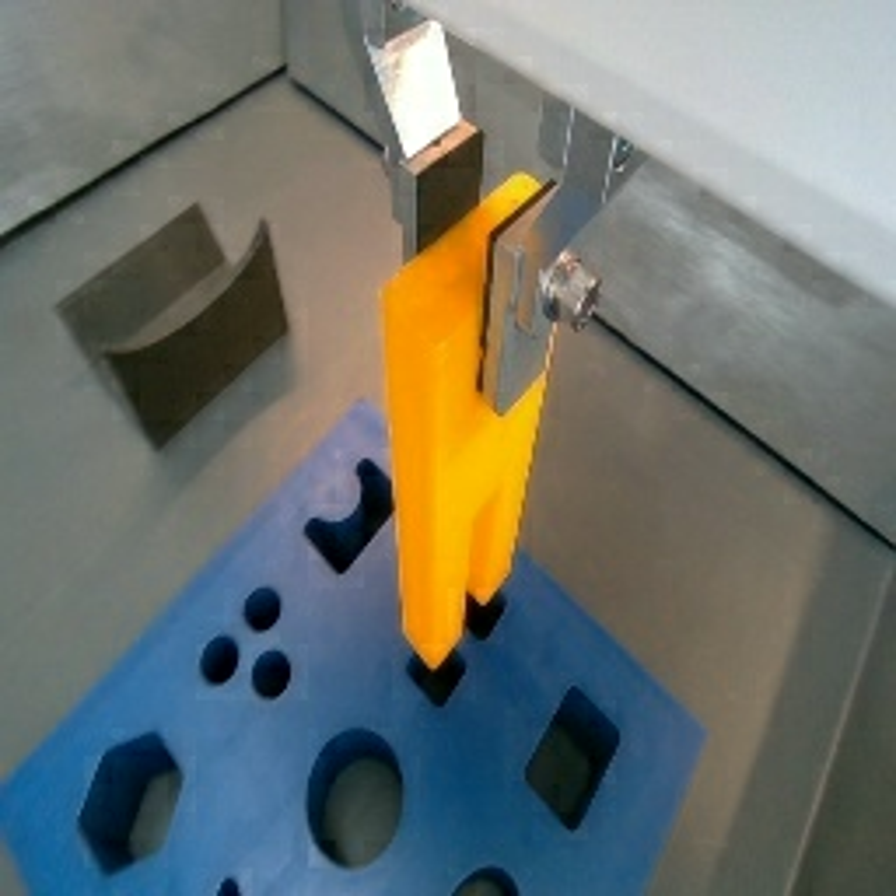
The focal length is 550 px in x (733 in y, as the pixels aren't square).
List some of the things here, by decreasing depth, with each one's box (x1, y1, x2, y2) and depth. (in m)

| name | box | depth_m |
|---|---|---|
| brown curved block | [60, 206, 287, 444] | 0.418 |
| blue board with holes | [0, 406, 704, 896] | 0.250 |

